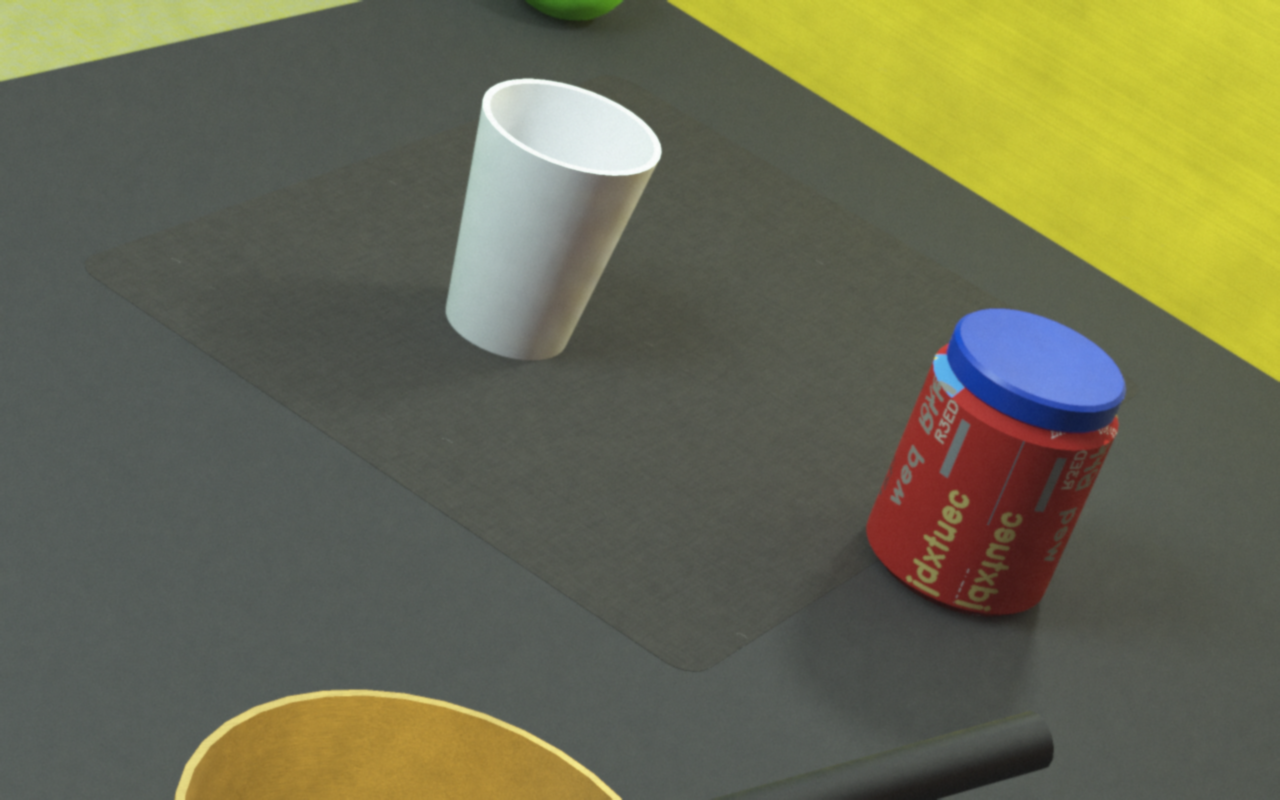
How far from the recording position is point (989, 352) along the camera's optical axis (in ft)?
4.761

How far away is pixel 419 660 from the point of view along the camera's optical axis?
1.331 meters

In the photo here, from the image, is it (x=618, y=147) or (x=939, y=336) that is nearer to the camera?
(x=618, y=147)

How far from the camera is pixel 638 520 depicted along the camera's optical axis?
1.471m

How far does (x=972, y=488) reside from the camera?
4.762 ft

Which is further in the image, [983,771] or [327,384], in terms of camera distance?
[327,384]

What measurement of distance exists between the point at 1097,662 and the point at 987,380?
0.148 metres

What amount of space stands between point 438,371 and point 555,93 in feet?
0.483

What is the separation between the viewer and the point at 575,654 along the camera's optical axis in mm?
1368

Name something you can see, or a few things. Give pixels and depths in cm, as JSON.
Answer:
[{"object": "jar", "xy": [996, 463], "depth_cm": 144.3}]

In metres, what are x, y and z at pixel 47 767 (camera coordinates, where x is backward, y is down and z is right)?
(-1.204, 0.134, -0.217)

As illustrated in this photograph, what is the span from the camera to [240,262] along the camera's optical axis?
5.107 feet

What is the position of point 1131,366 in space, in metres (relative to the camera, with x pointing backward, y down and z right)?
(-1.752, -0.018, 0.261)

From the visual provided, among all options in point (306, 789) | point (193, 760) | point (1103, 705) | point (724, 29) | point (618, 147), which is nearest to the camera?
point (193, 760)

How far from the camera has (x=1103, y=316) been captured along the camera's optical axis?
5.882 feet

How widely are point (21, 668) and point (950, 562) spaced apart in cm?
43.5

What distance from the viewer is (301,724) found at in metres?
1.131

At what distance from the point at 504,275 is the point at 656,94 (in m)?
0.354
